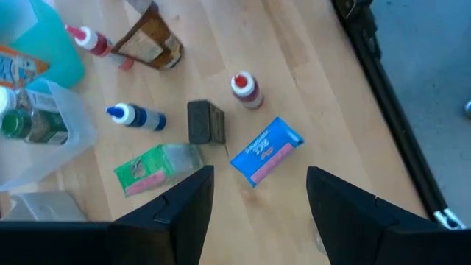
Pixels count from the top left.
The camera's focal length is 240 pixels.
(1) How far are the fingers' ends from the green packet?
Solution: 191 mm.
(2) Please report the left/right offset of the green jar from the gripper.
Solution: 313 mm to the left.
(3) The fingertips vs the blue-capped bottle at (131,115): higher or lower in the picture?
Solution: Lower.
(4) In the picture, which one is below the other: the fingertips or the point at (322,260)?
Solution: The point at (322,260).
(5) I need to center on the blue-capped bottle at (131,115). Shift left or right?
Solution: Left.
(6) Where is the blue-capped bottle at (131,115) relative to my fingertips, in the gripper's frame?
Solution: 157 mm to the left, 30 mm down, 218 mm forward.
